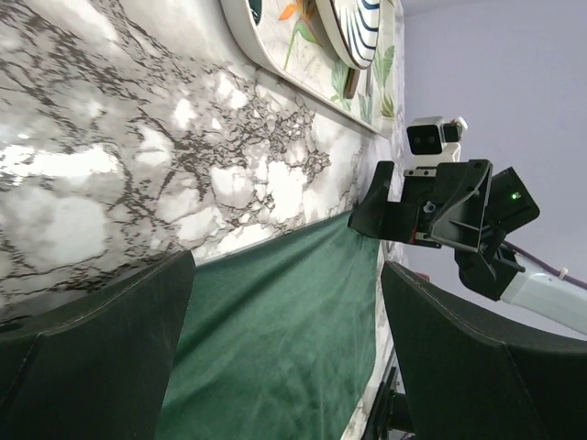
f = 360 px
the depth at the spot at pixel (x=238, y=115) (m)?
0.194 meters
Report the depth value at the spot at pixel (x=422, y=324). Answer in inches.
4.0 inches
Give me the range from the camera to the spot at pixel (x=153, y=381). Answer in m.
0.119 meters
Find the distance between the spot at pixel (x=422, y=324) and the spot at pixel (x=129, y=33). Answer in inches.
5.5 inches
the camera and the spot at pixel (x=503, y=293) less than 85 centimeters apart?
Yes
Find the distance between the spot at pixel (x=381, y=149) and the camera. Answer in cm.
56.0 centimeters
